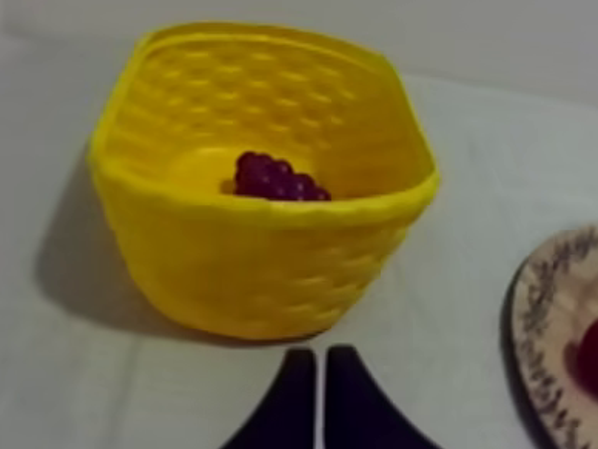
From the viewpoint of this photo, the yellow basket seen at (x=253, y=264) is 29.7 centimeters away.
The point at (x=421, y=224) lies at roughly 47.0 centimeters from the camera.
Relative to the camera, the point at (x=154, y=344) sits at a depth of 34.2 centimeters.
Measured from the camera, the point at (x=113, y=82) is 58.3 centimeters away.
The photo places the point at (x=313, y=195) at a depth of 40.2 centimeters.
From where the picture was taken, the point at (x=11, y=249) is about 38.4 centimeters away.
